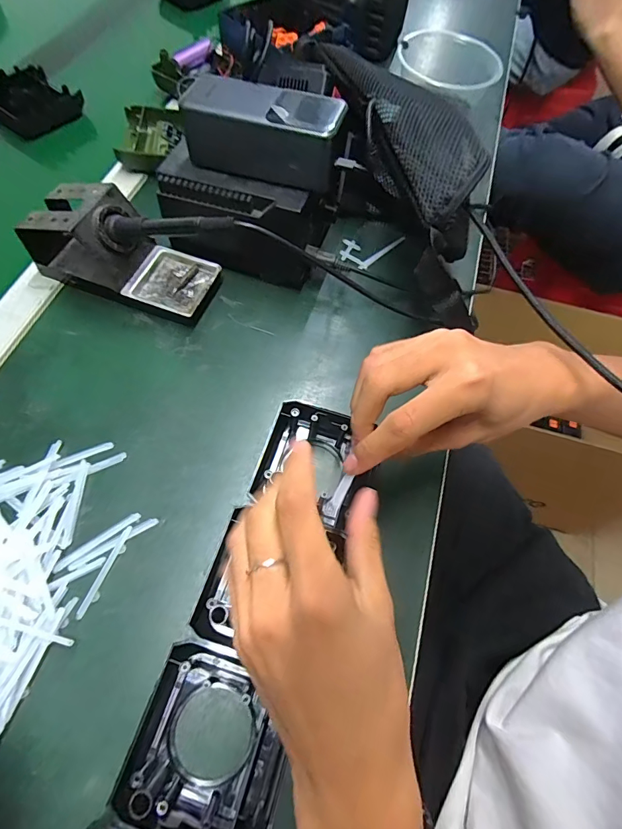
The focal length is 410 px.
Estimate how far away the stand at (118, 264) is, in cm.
38.4
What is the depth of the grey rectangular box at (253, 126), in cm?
34.3
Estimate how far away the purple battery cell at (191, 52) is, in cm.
53.4
